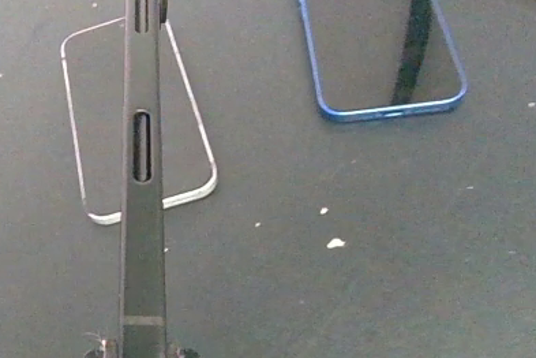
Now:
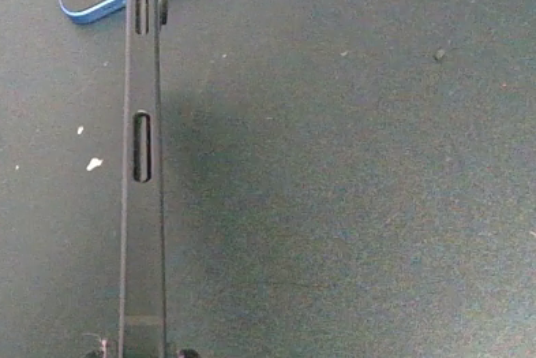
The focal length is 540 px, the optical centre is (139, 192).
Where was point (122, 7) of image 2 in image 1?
[373, 119]
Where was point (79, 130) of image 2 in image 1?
[323, 211]
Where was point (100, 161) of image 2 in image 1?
[342, 243]
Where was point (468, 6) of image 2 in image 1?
out of view
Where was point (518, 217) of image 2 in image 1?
out of view
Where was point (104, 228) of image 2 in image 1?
[339, 302]
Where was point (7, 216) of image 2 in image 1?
[242, 264]
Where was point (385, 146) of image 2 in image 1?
out of view
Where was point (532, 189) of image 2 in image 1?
out of view
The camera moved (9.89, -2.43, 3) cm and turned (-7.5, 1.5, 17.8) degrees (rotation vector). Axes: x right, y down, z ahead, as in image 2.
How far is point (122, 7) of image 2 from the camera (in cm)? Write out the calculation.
Match in image 1: (373, 119)
Lens distortion: small
With the camera's turn undone = (373, 119) rotated by (7.5, -1.5, -17.8) degrees = (319, -21)
Disparity in x = 319 - 122 = 197 px
Pixels from centre = 319 - 139 = 180 px
Depth = (focal length · move right - pixels from centre · move ahead) / disparity = (540 · 9.89 - 180 · 3) / 197 = (5340.6 - 540) / 197 = 4800.6 / 197 = 24.4 cm
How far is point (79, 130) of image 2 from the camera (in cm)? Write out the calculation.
Match in image 1: (323, 211)
Lens distortion: small
With the camera's turn undone = (323, 211) rotated by (7.5, -1.5, -17.8) degrees = (296, 86)
Disparity in x = 296 - 79 = 217 px
Pixels from centre = 296 - 139 = 157 px
Depth = (focal length · move right - pixels from centre · move ahead) / disparity = (540 · 9.89 - 157 · 3) / 217 = (5340.6 - 471) / 217 = 4869.6 / 217 = 22.4 cm
